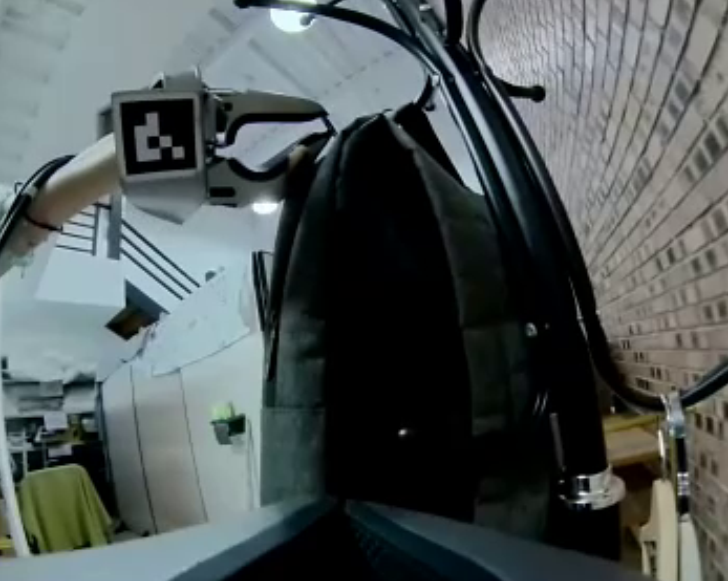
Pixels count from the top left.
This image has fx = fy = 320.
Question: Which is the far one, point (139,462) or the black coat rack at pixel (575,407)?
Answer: point (139,462)

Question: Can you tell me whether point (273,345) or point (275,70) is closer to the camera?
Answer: point (273,345)

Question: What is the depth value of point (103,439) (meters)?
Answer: 2.1

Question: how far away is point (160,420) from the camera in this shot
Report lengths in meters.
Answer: 1.6

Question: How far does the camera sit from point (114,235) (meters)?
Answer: 2.7

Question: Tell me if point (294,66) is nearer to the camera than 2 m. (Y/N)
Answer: N

